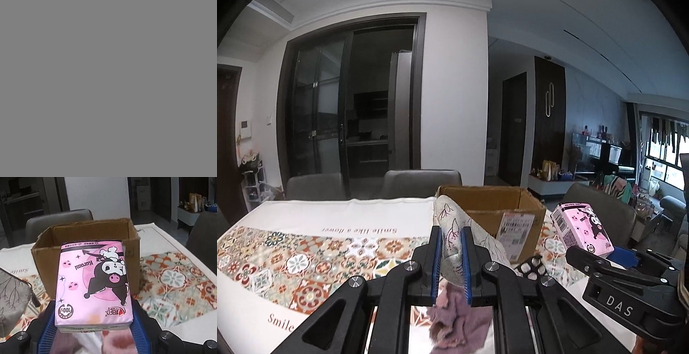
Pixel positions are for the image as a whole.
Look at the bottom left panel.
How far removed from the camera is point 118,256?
125mm

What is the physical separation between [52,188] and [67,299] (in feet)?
5.25

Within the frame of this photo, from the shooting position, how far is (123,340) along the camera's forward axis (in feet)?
0.81

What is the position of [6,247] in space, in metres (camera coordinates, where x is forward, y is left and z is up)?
(1.625, 1.181, 0.209)

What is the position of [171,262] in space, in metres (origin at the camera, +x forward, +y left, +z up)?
(0.492, -0.200, 0.008)

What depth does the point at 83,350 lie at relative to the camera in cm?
27.4

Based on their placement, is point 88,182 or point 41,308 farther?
point 88,182

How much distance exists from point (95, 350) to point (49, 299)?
0.647ft

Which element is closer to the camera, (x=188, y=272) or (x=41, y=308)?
(x=41, y=308)

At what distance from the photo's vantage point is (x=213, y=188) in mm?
2183

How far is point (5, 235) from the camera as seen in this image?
1538 millimetres

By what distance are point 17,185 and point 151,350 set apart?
398.8cm

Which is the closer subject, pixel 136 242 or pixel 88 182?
pixel 136 242

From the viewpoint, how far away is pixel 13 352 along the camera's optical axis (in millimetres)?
60

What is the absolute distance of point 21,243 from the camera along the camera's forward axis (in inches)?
103.66

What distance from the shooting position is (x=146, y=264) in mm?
493

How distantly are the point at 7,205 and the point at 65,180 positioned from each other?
2411 millimetres
